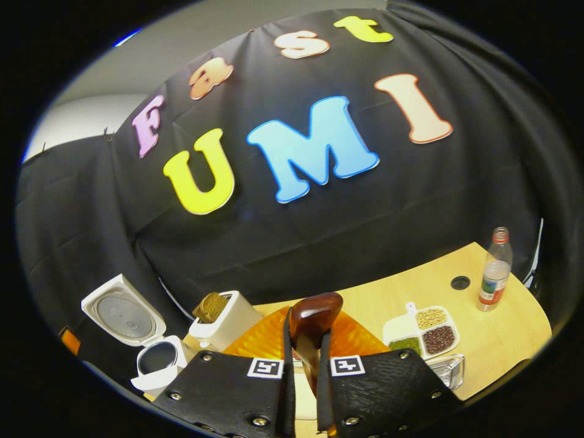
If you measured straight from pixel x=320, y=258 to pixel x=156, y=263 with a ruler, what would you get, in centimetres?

~82.6 centimetres.

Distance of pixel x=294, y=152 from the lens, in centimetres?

~58.2 centimetres.

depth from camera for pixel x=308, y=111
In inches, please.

~21.1 inches.

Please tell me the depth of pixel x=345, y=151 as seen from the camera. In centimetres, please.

~54.9 centimetres.

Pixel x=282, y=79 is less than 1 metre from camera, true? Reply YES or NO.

YES.

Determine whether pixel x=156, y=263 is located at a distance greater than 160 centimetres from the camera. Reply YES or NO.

NO.

